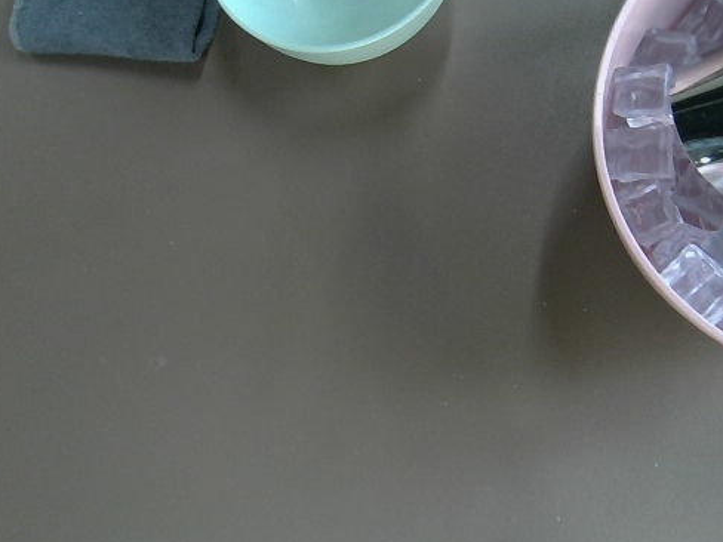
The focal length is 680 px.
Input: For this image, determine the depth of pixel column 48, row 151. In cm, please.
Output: 42.2 cm
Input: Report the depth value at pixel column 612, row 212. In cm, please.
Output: 25.5 cm
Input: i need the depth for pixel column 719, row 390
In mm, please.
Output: 325 mm
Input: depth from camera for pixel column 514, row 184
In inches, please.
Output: 14.2 in
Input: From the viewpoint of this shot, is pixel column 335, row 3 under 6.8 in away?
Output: no
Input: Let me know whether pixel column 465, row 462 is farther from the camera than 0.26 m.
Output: yes
